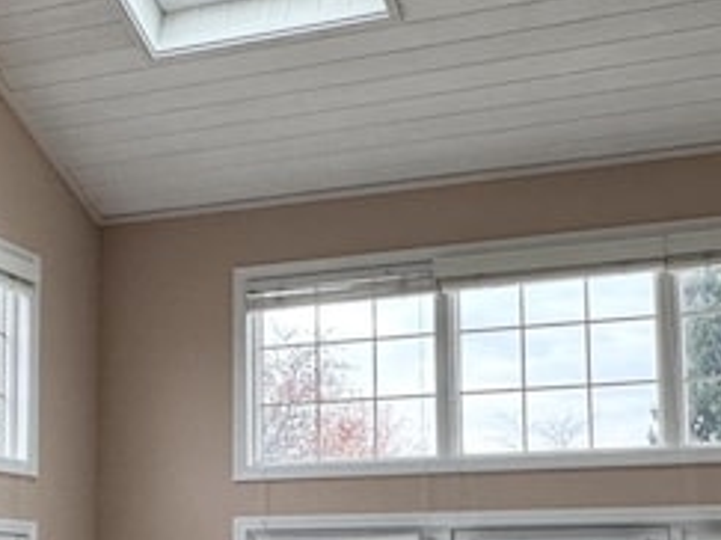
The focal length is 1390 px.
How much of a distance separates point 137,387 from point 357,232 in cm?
116

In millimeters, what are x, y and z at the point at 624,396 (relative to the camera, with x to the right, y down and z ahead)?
(991, 481, 5320)

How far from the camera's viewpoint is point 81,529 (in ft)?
18.9

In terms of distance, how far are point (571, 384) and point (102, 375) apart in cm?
203

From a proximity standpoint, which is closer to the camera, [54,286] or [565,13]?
[565,13]

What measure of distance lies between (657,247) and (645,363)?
43 centimetres

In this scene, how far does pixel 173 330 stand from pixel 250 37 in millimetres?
1444

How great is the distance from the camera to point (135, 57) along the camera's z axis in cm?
523

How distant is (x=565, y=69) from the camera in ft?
16.7

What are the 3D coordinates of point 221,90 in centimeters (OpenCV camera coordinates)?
(-54, -68, 535)

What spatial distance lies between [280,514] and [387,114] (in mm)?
1657

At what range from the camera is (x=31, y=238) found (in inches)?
219

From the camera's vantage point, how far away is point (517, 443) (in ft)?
17.8

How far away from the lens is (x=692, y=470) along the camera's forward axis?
5.14m

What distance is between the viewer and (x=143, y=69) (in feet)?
17.3

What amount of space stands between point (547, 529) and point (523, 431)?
15.5 inches

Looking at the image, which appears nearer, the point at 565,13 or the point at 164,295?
the point at 565,13

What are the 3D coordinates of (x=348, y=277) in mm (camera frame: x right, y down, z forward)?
(-52, 34, 5752)

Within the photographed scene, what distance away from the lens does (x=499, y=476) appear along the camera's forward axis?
211 inches

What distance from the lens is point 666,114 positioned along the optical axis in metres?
5.25
